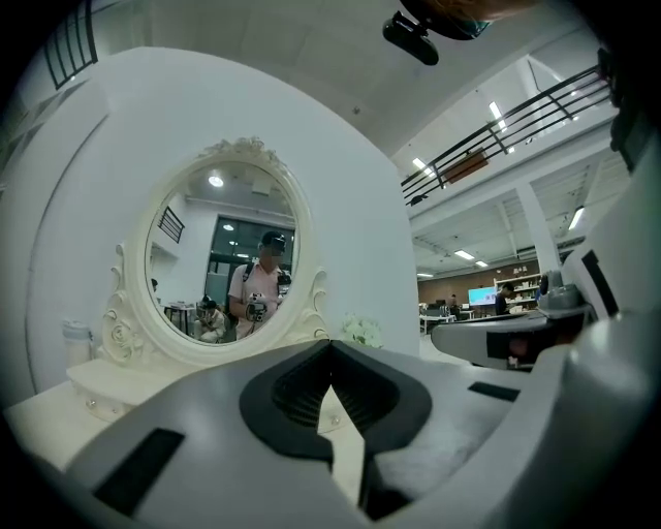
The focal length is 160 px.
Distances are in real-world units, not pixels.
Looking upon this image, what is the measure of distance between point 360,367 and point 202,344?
1.432 feet

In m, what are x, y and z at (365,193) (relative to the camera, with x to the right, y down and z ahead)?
(0.174, -0.360, 0.751)

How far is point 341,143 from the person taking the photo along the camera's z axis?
771mm

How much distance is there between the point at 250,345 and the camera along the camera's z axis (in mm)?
337

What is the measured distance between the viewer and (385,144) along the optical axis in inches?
153.81

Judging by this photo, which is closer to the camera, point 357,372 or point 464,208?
point 357,372

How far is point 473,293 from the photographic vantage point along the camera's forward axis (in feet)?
15.530

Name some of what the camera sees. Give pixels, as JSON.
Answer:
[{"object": "mirror", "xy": [221, 257]}]

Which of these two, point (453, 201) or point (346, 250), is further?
point (453, 201)

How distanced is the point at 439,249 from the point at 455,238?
698 mm

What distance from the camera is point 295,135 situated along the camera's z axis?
0.603 meters

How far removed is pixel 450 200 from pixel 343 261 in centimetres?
302.6

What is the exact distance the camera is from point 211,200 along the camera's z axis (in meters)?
0.420

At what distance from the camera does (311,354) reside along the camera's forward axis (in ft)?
0.280

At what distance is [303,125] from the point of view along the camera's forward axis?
64.7 cm

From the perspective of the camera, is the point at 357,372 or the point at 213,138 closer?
the point at 357,372

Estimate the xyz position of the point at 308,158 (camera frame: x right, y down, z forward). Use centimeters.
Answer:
(-10.0, -46.3, 60.6)

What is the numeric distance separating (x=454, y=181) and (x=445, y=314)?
4.335 metres
